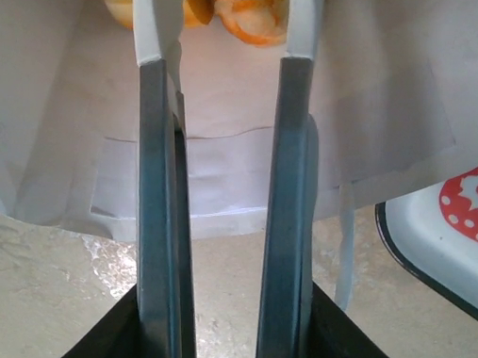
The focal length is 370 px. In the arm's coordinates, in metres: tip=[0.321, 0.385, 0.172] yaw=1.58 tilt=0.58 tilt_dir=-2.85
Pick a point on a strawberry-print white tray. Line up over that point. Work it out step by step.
Strawberry-print white tray: at (452, 231)
Spot straight below the gripper: (224, 297)
Gap right in the image ≈ 0.114 m
Gap up in the image ≈ 0.004 m
Image right, in the arm's axes = (cos(yaw), sin(yaw)) = (cos(1.58), sin(1.58)) = (-0.009, 1.000)
Image up, in the arm's axes = (-sin(yaw), cos(yaw)) = (-1.000, -0.009)
Move = gap right × image right + gap up × image up = 0.114 × (-0.009, 1.000) + 0.004 × (-1.000, -0.009) = (-0.005, 0.114) m
New position = tip + move = (0.321, 0.385) + (-0.005, 0.114) = (0.316, 0.499) m
Length of the move = √((-0.005)² + 0.114²) = 0.114 m
Lined up before moving (within 0.02 m)? 0.114 ≥ 0.02, so no
